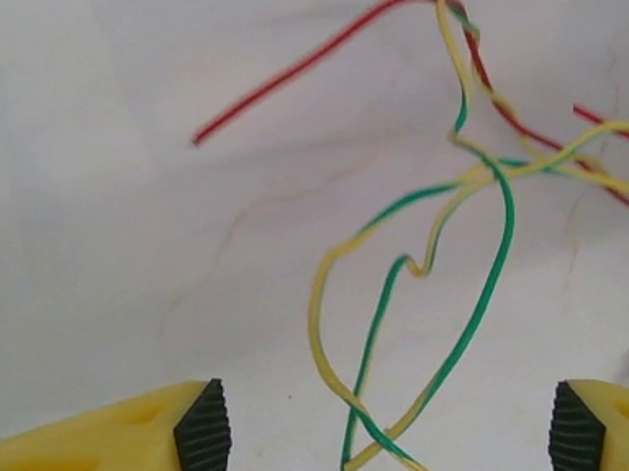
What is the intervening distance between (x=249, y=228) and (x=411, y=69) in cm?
12.5

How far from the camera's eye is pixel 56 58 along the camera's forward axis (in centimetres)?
33.9

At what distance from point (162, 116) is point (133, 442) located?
0.267m

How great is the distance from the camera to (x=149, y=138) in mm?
320

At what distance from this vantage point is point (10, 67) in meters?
0.336

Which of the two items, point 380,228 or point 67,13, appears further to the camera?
point 67,13

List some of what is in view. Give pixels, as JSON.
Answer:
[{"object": "crossing green cable", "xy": [510, 206]}]

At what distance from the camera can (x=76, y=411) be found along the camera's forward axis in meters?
0.269

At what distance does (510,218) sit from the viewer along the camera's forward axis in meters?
0.305

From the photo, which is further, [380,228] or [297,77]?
[297,77]

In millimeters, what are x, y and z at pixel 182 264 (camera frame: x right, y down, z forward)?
(-58, 12, 294)

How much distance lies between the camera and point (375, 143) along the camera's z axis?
32.1 cm

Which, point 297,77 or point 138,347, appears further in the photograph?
point 297,77

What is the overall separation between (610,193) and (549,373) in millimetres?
100

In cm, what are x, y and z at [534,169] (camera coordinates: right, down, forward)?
(11.2, -3.3, 31.6)

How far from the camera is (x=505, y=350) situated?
280mm

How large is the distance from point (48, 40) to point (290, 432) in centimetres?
23.7

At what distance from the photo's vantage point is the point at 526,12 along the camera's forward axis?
1.180ft
